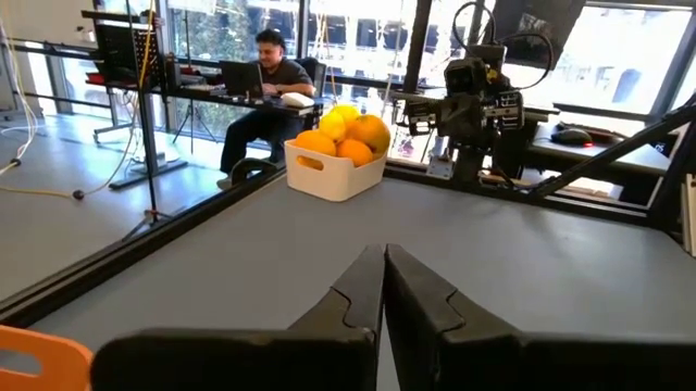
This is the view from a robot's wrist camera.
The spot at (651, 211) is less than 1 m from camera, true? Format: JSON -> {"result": true}
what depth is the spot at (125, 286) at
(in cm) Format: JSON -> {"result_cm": 35.6}
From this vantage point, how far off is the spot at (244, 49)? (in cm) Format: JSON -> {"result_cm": 317.2}
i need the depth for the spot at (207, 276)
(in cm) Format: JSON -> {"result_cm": 38.7}
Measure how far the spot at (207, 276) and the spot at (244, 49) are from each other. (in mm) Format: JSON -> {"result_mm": 3241}
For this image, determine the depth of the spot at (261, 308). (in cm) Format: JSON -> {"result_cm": 34.8}
